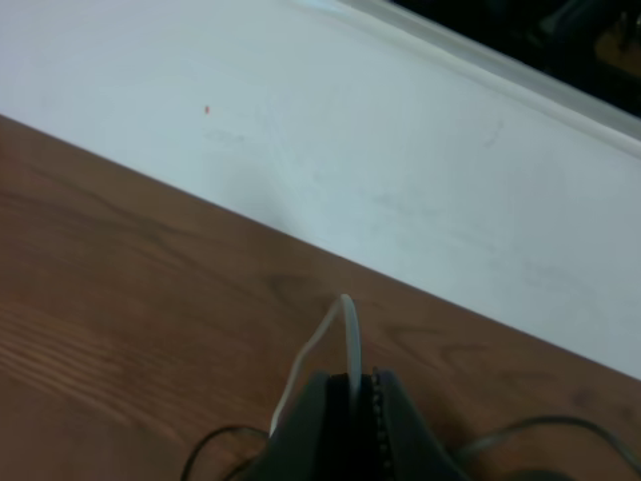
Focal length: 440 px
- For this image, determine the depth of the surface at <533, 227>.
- 59.0 cm or so.
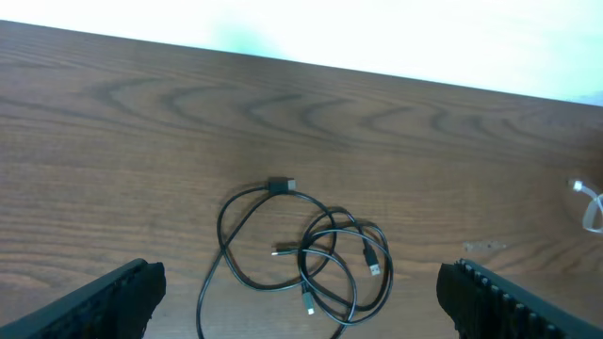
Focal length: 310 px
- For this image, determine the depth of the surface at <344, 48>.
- 49.8 cm or so.
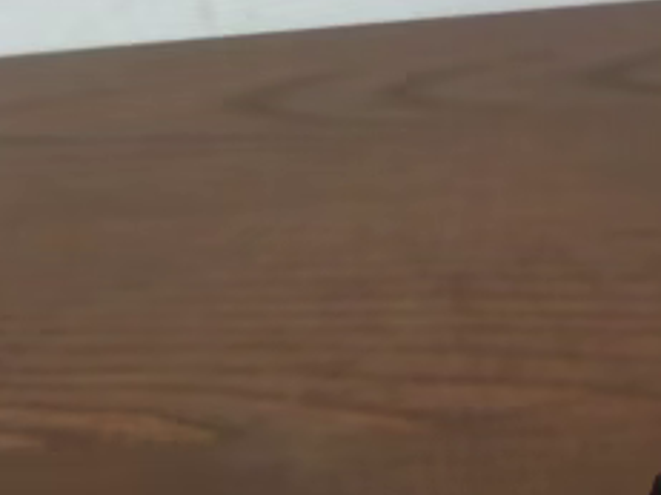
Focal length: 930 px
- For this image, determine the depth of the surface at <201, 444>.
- 32.4 cm or so.
